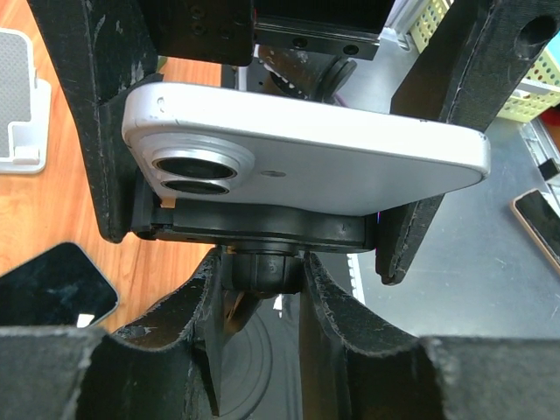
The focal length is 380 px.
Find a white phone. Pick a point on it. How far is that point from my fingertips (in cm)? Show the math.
Where the fingertips would meet: at (265, 257), depth: about 14.9 cm
White phone: at (229, 146), depth: about 6.6 cm
Forward = object depth - fingertip depth = 6.6 - 14.9 = -8.3 cm
Right of the fingertips: about -0.5 cm
Down from the fingertips: about -2.9 cm
Straight-line distance = sqrt(forward^2 + right^2 + down^2) = sqrt((-8.3)^2 + (-0.5)^2 + (-2.9)^2) = 8.8 cm
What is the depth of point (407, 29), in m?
0.687
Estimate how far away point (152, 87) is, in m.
0.060
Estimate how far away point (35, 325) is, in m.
0.279
